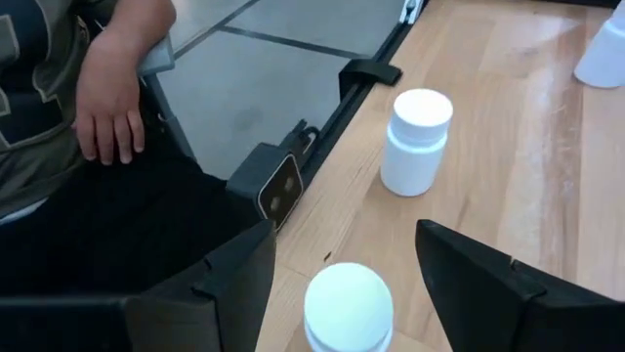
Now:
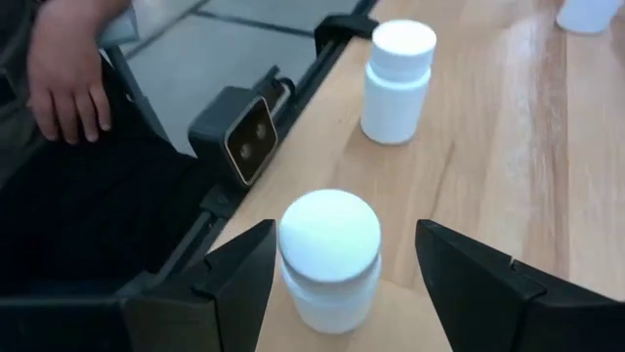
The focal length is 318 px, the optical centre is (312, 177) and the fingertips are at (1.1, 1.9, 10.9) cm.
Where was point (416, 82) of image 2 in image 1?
[433, 146]
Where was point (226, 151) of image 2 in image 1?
[257, 205]
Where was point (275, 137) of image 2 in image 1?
[301, 187]
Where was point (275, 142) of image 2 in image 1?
[301, 192]
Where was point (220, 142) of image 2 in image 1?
[253, 198]
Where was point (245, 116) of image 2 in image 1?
[276, 173]
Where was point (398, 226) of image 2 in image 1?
[412, 278]
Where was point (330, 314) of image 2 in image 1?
out of view
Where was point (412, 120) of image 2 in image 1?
[429, 176]
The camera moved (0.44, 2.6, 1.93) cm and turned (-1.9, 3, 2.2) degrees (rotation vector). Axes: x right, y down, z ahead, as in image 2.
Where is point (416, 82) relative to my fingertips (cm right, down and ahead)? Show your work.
Match in image 1: (433, 146)
Lens distortion: small
Corrected for the turn = (433, 146) rotated by (1.9, -3, -2.2) degrees = (413, 132)
Disparity in y = 132 - 82 = 50 px
Pixels from centre = 132 - 177 = -45 px
Depth = (focal length * move down - pixels from centre * move ahead) / disparity = (318 * 2.6 - (-45) * 1.93) / 50 = (826.8 - (-86.85)) / 50 = 913.65 / 50 = 18.3 cm
Right of the camera = (x - centre x) * depth / focal length = (416 - 312) * 18.3 / 318 = 6.0 cm
Down from the camera = (y - centre y) * depth / focal length = (82 - 177) * 18.3 / 318 = -5.5 cm
From the fingertips = (right, down, depth) - fingertips = (6.0, -5.5, 18.3) - (1.1, 1.9, 10.9) = (4.9, -7.4, 7.4) cm
If I closed now, would that point be between the fingertips? no
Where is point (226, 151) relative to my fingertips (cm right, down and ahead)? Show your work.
Match in image 1: (257, 205)
Lens distortion: small
Corrected for the turn = (257, 205) rotated by (1.9, -3, -2.2) degrees = (241, 197)
Disparity in y = 197 - 151 = 46 px
Pixels from centre = 197 - 177 = 20 px
Depth = (focal length * move down - pixels from centre * move ahead) / disparity = (318 * 2.6 - 20 * 1.93) / 46 = (826.8 - 38.6) / 46 = 788.2 / 46 = 17.1 cm
Right of the camera = (x - centre x) * depth / focal length = (226 - 312) * 17.1 / 318 = -4.6 cm
Down from the camera = (y - centre y) * depth / focal length = (151 - 177) * 17.1 / 318 = -1.4 cm
From the fingertips = (right, down, depth) - fingertips = (-4.6, -1.4, 17.1) - (1.1, 1.9, 10.9) = (-5.7, -3.3, 6.2) cm
If I closed now, would that point be between the fingertips? no
